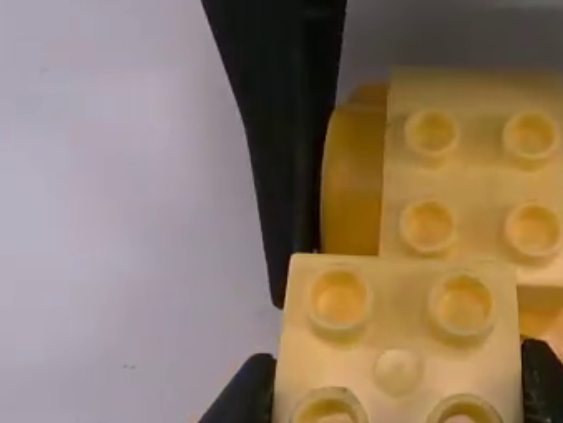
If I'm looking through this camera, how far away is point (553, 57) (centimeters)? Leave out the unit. 15.1
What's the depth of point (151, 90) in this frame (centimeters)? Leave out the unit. 16.8
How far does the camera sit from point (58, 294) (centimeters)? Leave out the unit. 15.3
